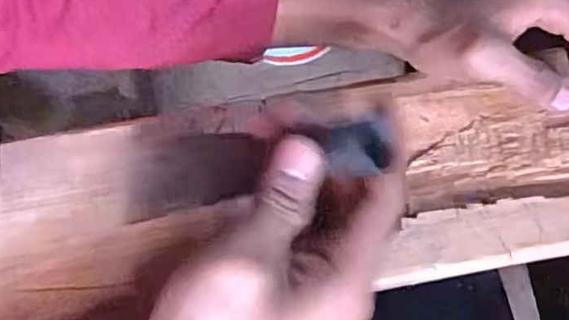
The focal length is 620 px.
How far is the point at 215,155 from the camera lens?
0.308 m

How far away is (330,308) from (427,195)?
129 millimetres

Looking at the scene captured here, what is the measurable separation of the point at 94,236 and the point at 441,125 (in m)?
0.199

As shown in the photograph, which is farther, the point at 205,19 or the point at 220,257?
the point at 205,19

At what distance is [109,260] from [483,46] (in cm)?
22.3

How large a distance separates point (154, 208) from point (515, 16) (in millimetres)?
214

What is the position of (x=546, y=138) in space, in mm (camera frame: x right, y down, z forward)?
(151, -12, 338)

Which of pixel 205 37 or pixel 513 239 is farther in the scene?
pixel 205 37

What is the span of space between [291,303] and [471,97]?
0.180 meters

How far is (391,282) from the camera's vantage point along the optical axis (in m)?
0.329

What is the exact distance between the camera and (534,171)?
33.5 centimetres

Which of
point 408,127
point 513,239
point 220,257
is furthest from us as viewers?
point 408,127

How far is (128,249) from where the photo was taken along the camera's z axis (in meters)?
0.346

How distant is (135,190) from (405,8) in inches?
6.92

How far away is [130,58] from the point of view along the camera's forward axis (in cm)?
37.4

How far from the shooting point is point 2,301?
1.150 ft

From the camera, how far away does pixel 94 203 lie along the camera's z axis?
1.172 ft

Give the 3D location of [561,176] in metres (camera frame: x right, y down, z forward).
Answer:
(0.157, 0.009, 0.333)

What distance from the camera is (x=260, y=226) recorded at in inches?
9.45

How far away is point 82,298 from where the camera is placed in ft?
1.133

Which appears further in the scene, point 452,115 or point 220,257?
point 452,115

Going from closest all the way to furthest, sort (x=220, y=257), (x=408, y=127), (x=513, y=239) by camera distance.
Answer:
(x=220, y=257) → (x=513, y=239) → (x=408, y=127)

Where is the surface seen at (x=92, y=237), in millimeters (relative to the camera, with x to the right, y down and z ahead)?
(-98, 40, 352)
